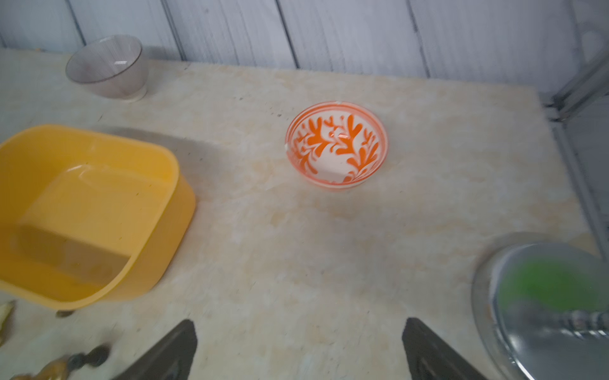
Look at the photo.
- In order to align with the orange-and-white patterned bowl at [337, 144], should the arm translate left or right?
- Confirmed: right.
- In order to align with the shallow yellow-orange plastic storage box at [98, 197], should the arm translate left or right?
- Confirmed: left.
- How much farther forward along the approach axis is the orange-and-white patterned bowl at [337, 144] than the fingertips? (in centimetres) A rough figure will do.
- About 22 centimetres, forward only.
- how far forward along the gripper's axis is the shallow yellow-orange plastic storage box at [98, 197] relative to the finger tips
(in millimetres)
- 193 millimetres more.
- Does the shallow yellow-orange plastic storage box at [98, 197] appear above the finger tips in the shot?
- Yes.
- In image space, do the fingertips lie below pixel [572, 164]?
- Yes.
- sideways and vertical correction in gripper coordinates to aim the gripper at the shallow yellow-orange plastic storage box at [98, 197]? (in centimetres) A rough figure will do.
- Move 27 centimetres to the left and 4 centimetres down.
